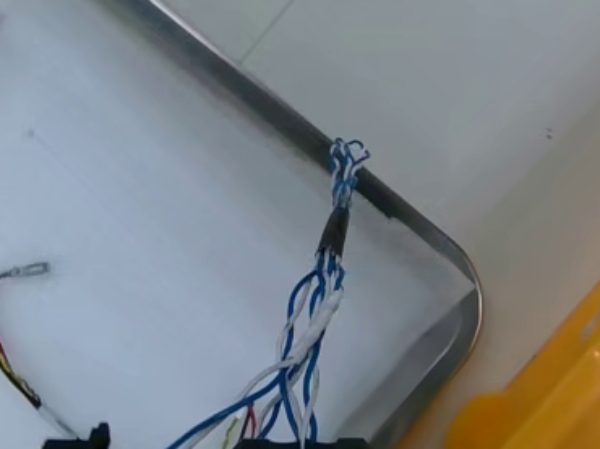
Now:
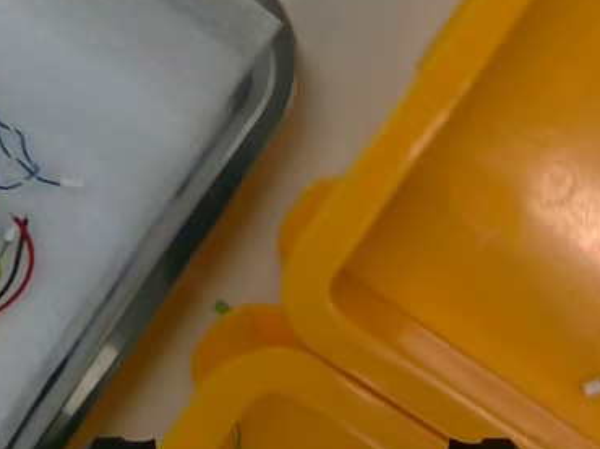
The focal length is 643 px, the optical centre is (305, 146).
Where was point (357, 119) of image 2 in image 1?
[519, 345]
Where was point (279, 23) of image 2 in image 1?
[472, 285]
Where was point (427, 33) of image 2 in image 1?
[584, 278]
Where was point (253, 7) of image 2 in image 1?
[453, 270]
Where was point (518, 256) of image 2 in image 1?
out of view
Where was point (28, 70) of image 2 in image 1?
[267, 286]
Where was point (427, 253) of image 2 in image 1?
out of view
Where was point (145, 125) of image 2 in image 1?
[350, 337]
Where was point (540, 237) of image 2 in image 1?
out of view
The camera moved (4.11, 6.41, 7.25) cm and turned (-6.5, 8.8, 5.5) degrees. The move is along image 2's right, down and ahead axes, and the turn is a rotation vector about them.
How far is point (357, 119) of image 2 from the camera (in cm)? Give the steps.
In image 1: (519, 345)
Lens distortion: small
Without the rotation = (519, 345) rotated by (6.5, -8.8, -5.5) degrees = (423, 246)
Disparity in y = 246 - 119 = 127 px
Pixels from centre = 246 - 146 = 100 px
Depth = (focal length × move down - pixels from centre × move ahead) / disparity = (643 × 6.41 - 100 × 7.25) / 127 = (4121.63 - 725) / 127 = 3396.63 / 127 = 26.7 cm
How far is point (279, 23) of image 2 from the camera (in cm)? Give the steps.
In image 1: (472, 285)
Lens distortion: small
Without the rotation = (472, 285) rotated by (6.5, -8.8, -5.5) degrees = (377, 196)
Disparity in y = 196 - 23 = 173 px
Pixels from centre = 196 - 146 = 50 px
Depth = (focal length × move down - pixels from centre × move ahead) / disparity = (643 × 6.41 - 50 × 7.25) / 173 = (4121.63 - 362.5) / 173 = 3759.13 / 173 = 21.7 cm
